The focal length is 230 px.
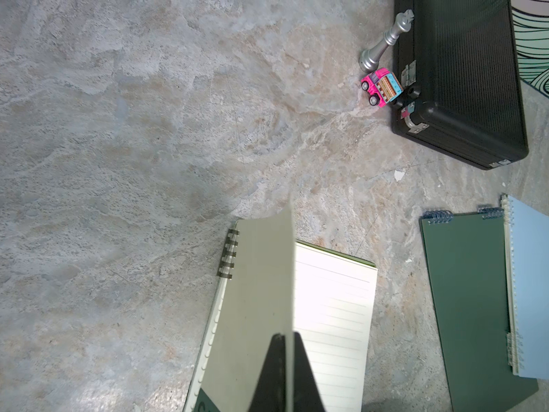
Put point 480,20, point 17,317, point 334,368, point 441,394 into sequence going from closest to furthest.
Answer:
1. point 17,317
2. point 334,368
3. point 441,394
4. point 480,20

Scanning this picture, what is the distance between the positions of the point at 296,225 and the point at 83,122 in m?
0.22

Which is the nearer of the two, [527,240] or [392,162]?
[392,162]

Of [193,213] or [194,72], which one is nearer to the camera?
[193,213]

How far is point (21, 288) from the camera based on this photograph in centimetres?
18.7

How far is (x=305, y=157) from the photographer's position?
0.28 meters

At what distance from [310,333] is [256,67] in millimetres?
295

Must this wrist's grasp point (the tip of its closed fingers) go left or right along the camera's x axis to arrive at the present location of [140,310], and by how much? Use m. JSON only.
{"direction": "left", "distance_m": 0.121}

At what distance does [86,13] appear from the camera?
0.24m

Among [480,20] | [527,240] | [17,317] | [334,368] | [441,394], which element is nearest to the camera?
[17,317]

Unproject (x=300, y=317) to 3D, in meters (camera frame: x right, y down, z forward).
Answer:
(0.028, 0.112, 0.244)

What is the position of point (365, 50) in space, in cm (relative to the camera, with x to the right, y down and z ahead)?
(13.1, -20.7, 32.6)

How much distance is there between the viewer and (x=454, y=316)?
30.7 cm

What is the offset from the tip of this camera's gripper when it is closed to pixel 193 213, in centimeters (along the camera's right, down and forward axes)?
(-8.4, -4.5, 13.9)

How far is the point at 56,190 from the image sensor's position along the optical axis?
0.20 metres

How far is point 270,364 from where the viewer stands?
0.07 metres

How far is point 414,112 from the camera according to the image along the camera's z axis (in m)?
0.29

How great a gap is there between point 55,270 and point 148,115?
0.15 m

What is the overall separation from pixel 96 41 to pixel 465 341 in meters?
0.55

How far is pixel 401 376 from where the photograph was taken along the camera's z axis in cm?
27.0

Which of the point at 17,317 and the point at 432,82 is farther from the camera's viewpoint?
the point at 432,82

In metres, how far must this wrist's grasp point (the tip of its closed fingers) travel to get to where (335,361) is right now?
0.20

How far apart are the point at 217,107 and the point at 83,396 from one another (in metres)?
0.27

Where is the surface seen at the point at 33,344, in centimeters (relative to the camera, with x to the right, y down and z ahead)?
(-18.2, 9.8, 18.2)

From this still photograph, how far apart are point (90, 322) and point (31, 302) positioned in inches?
1.70

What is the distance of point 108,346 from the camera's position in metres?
0.20

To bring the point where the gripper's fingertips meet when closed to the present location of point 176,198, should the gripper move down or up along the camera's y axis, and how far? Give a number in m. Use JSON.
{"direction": "up", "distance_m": 0.058}
